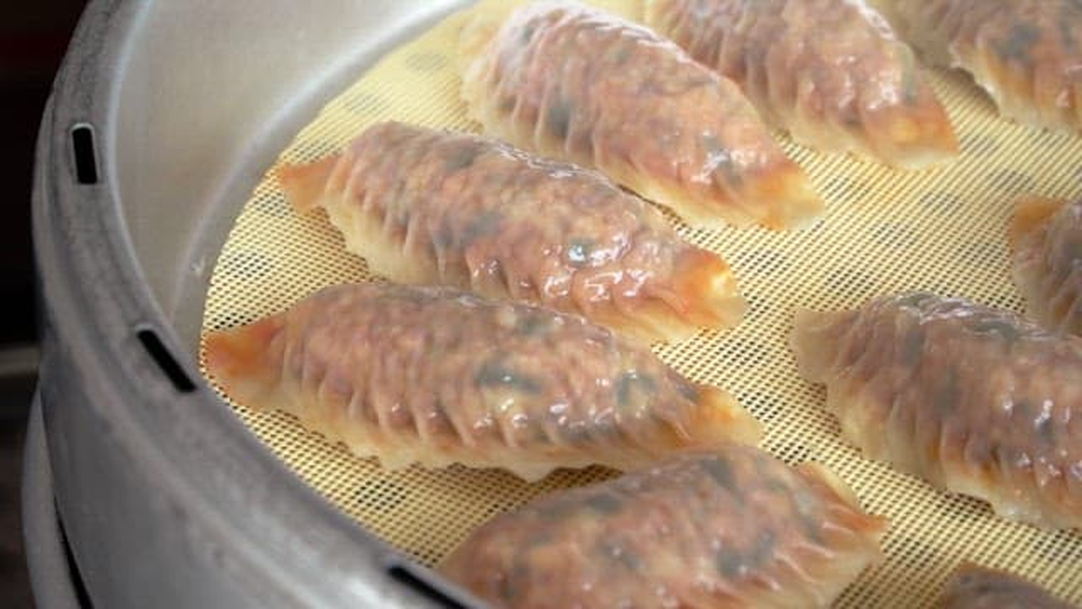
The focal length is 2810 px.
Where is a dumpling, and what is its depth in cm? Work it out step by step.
Location: (469, 381)
Edges: (205, 345), (758, 427)
Apparent size = √((758 − 205)² + (427 − 345)²) = 559 px
True size ≈ 9.5 cm
Distance = focal length × true size / apparent size = 2810 × 9.5 / 559 = 47.8 cm
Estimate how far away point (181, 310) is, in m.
0.506
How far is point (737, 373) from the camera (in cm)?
49.5
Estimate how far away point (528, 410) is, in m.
0.475
